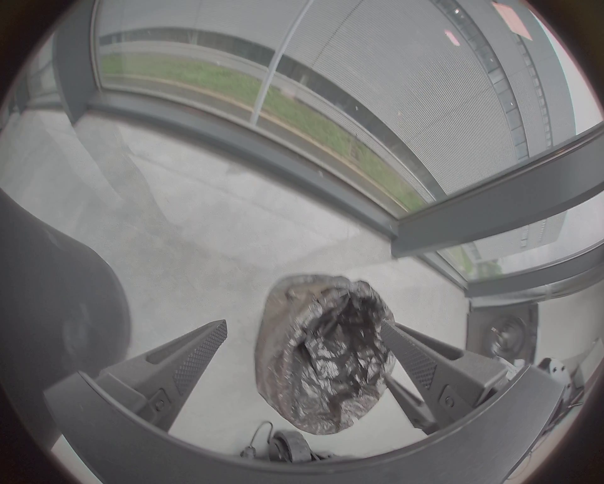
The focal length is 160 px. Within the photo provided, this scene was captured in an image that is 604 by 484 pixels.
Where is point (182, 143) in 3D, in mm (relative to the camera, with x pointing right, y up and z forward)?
(-355, 295, 371)

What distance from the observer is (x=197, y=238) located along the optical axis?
353mm

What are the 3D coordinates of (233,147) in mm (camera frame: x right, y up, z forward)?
(-197, 276, 408)

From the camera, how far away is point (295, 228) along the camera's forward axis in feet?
1.594

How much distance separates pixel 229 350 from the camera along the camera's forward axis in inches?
12.71

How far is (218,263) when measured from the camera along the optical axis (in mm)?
364

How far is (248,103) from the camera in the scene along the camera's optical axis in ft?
1.163

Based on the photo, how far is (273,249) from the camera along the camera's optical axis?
439mm

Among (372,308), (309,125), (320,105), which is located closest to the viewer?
(372,308)

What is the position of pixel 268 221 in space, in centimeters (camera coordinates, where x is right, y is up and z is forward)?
(-9.4, 6.2, 45.2)

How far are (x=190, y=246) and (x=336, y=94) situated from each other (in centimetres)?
50.5

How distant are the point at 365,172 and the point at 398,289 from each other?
0.521 meters

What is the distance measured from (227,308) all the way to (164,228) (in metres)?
0.244

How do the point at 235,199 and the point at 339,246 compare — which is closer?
the point at 235,199

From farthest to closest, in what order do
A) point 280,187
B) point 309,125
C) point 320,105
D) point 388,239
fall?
point 388,239
point 280,187
point 309,125
point 320,105

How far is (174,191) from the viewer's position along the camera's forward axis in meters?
0.345

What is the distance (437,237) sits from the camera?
499 mm

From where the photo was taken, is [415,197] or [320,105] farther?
[415,197]

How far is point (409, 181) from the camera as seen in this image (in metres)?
0.488

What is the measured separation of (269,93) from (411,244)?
28.30 inches

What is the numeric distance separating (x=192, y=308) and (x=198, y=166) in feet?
1.222

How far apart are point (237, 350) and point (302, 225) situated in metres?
0.385

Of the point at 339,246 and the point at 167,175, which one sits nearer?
the point at 167,175
